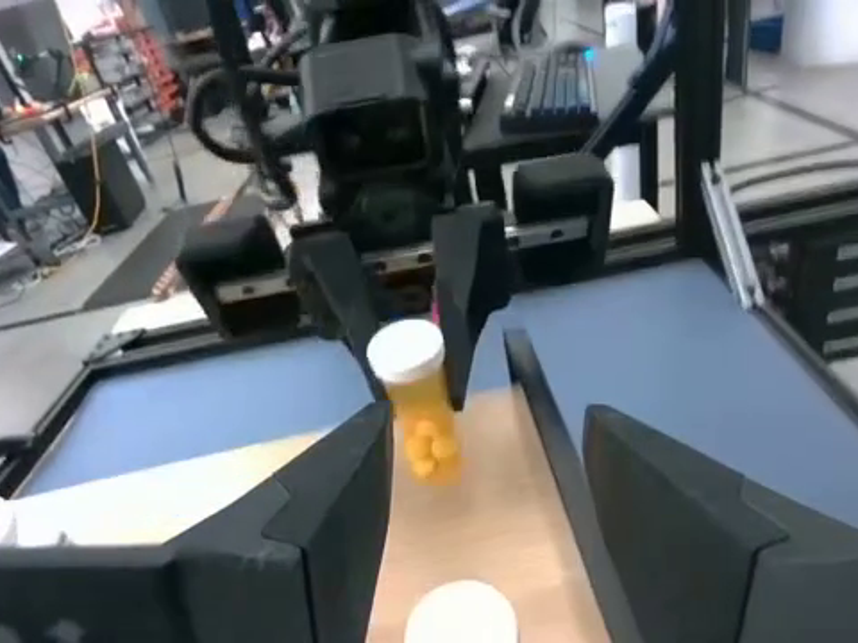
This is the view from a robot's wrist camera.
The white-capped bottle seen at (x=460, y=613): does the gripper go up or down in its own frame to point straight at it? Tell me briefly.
The gripper should go down.

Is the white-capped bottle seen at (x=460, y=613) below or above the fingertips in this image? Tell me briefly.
In the image, the white-capped bottle seen at (x=460, y=613) is below the fingertips.

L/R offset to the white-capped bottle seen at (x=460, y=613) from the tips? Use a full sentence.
The side offset from the fingertips to the white-capped bottle seen at (x=460, y=613) works out to 0.005 metres left.

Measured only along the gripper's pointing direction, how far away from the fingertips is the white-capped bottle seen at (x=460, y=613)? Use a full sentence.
Counting only the direction the gripper points, the white-capped bottle seen at (x=460, y=613) is ahead of the jaw tips by 0.009 metres.

